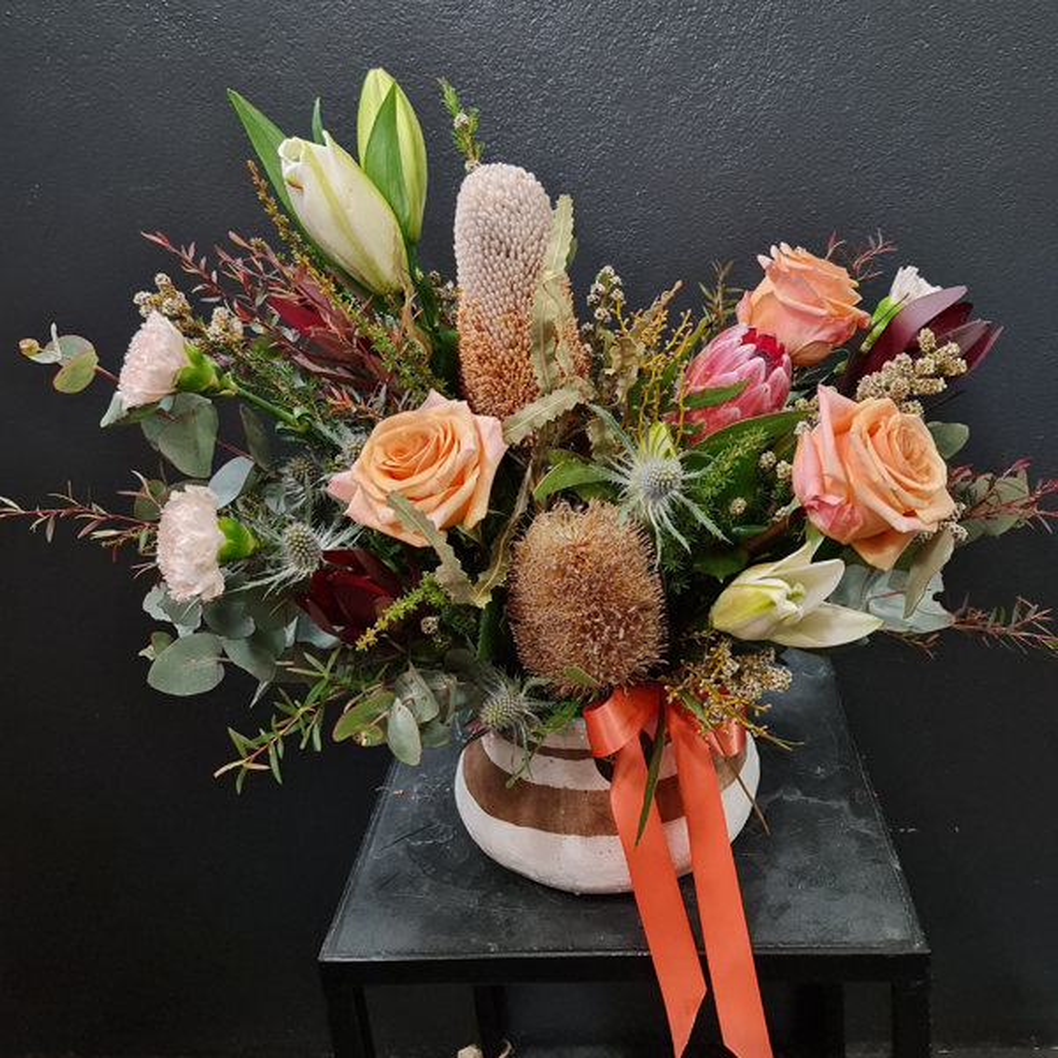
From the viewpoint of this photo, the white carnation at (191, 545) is 23.0 inches away.
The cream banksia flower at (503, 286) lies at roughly 25.0 inches from the camera.
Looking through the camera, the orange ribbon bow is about 26.1 inches away.
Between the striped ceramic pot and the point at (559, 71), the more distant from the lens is the point at (559, 71).
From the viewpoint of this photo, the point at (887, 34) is 33.1 inches away.
